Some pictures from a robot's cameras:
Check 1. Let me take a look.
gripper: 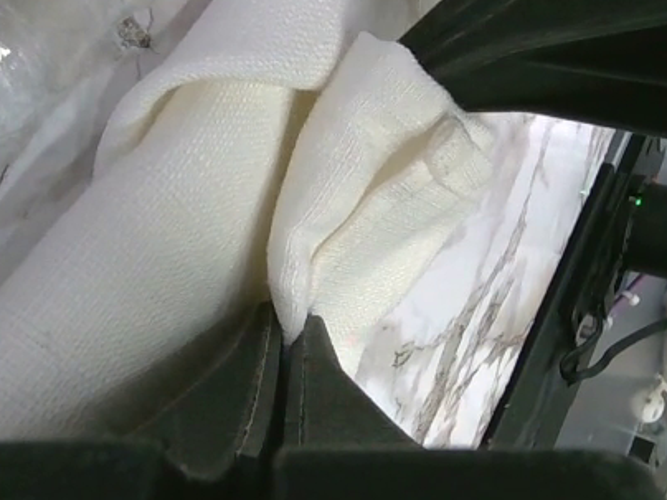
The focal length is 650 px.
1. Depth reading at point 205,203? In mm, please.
109 millimeters
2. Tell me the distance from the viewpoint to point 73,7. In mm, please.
101 millimeters
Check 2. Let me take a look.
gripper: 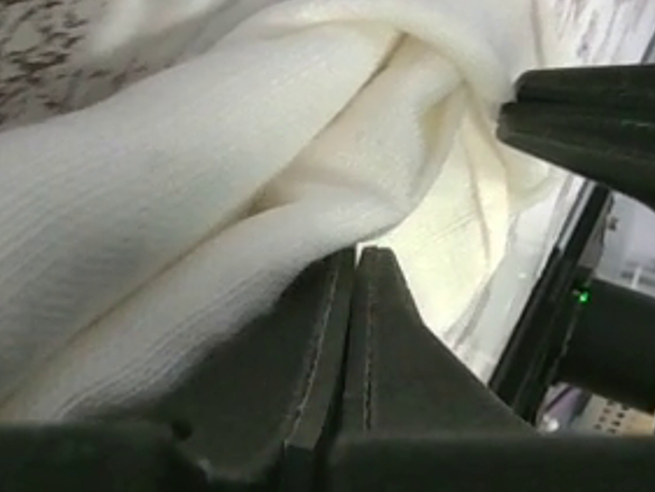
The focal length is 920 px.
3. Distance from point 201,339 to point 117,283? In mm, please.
11 millimeters
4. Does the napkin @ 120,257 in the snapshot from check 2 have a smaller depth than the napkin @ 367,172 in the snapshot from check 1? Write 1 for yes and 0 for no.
1
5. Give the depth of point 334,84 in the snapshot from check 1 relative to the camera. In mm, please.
122 millimeters
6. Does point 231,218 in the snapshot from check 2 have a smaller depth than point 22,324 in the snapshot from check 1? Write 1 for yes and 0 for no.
0
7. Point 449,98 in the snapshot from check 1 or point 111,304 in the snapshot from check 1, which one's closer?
point 111,304 in the snapshot from check 1
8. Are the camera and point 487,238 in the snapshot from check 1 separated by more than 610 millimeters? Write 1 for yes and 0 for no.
0
